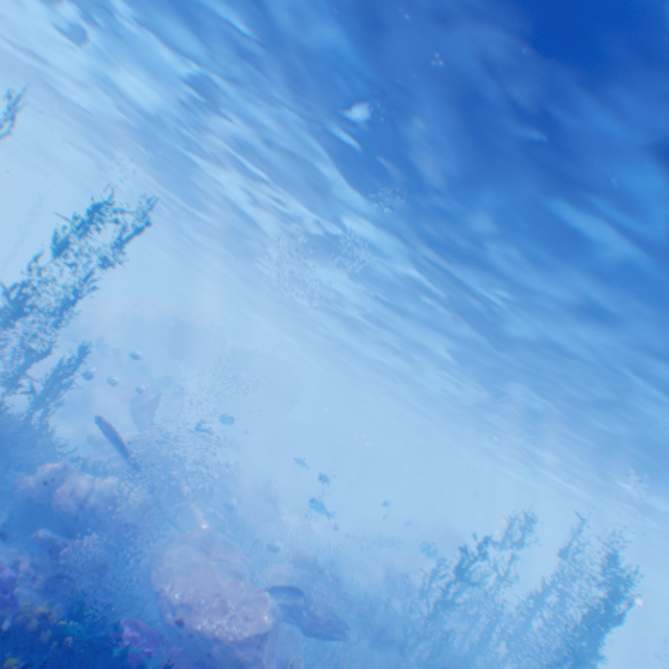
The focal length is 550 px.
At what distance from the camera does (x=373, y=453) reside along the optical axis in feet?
196

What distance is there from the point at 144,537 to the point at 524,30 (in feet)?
50.1

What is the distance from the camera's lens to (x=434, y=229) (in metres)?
16.9

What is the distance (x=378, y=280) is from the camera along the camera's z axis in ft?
78.3

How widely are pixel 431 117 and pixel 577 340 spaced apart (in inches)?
359

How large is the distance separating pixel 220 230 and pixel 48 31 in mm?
12954

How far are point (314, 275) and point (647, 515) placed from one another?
80.3ft

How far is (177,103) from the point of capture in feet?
64.7

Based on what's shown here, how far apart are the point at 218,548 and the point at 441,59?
1241 cm

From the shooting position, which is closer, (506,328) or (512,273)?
(512,273)

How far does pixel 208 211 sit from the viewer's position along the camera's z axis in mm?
29898

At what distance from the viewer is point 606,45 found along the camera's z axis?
895 centimetres

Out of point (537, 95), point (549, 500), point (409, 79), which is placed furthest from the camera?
point (549, 500)

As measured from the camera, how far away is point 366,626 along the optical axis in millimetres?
18868

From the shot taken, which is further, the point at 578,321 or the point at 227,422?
the point at 227,422

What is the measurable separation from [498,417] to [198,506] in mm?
19926

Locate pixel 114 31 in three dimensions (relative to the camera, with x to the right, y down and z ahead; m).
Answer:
(-6.83, -9.12, 17.68)

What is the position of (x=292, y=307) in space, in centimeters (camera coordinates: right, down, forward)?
(-315, -168, 3979)

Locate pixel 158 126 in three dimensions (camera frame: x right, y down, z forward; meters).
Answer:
(-7.12, -8.17, 22.74)

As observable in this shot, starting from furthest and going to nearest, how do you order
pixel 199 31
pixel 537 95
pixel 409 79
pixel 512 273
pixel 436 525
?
pixel 436 525 → pixel 512 273 → pixel 199 31 → pixel 409 79 → pixel 537 95

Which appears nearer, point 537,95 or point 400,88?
point 537,95

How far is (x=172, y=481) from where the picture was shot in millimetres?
21257

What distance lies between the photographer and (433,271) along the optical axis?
19.8m
